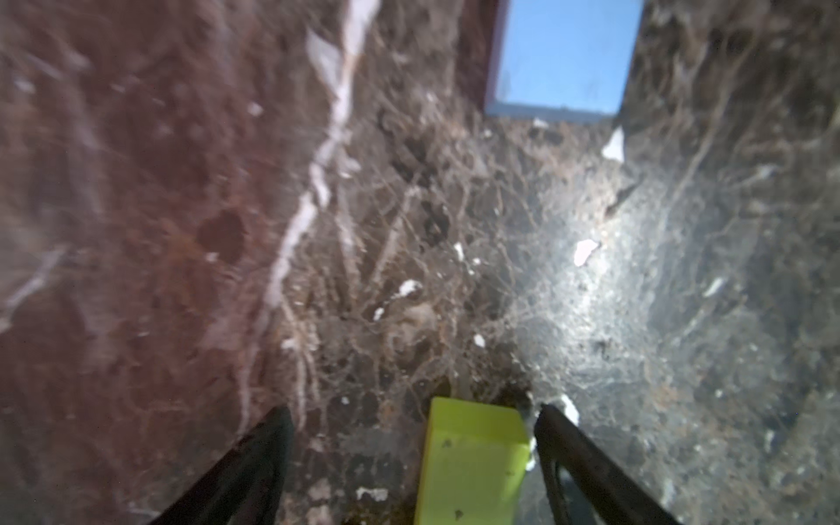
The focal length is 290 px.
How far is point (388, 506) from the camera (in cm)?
11.4
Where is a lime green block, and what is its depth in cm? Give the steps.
Location: (477, 454)
Edge pixels: (423, 460), (524, 474)
Span in the image = √((524 − 423)² + (474 − 460)²) = 102 px
Real span ≈ 3.0 cm
Depth = focal length × real span ÷ span in the image = 290 × 3.0 ÷ 102 = 8.5 cm
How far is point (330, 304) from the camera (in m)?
0.097
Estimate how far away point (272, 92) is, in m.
0.084
